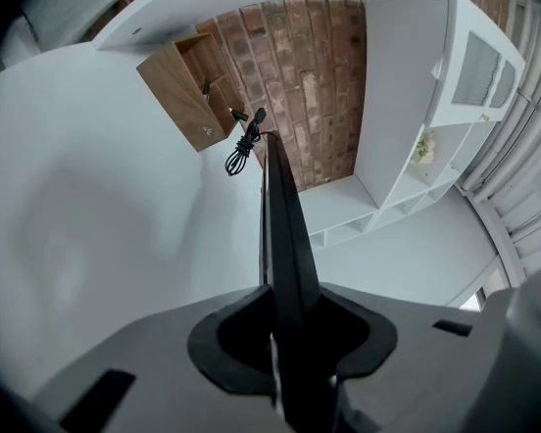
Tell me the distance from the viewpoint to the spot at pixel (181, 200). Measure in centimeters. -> Roughly 22.2 centimeters.
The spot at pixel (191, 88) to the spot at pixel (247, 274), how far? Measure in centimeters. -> Roughly 40.7 centimeters.
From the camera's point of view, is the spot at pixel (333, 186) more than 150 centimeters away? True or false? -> False.
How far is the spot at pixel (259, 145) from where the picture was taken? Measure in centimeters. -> Roughly 55.9 centimeters.
